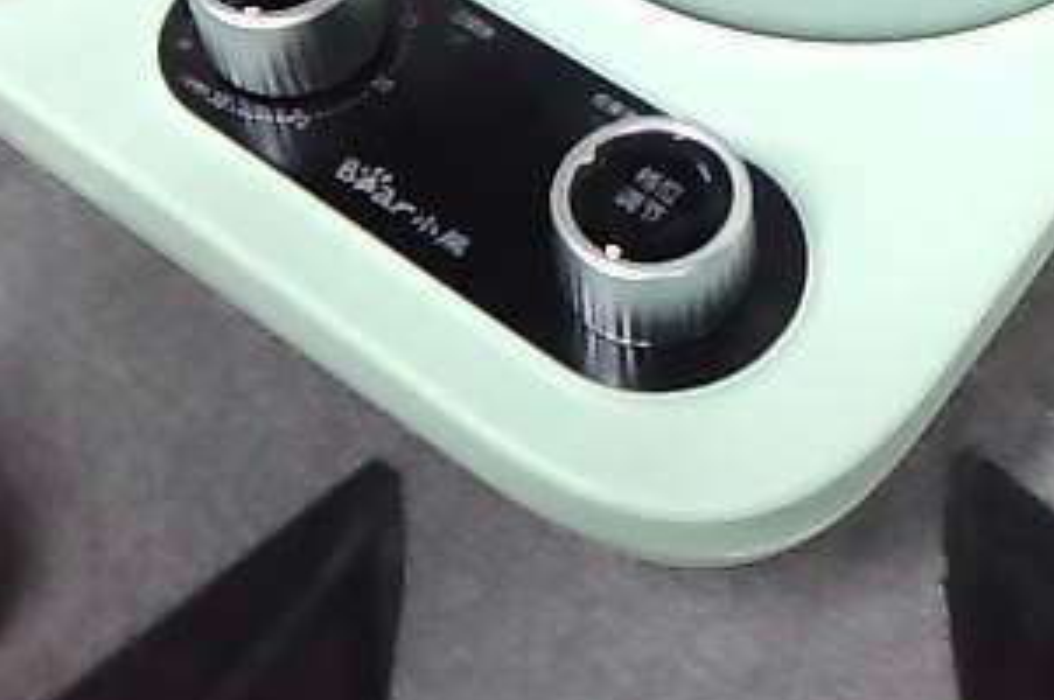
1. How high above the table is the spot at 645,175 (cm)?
7.4
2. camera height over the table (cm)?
28.2
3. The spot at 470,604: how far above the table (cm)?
0.0
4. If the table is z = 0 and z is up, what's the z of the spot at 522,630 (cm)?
0.0
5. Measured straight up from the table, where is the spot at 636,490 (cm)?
5.4
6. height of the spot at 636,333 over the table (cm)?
6.0
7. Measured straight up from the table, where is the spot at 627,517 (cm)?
5.1
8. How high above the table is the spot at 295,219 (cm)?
5.5
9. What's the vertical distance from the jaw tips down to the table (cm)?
16.5
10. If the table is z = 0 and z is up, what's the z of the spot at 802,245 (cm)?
5.6
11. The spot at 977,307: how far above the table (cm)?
5.4
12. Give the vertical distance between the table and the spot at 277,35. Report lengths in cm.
7.2
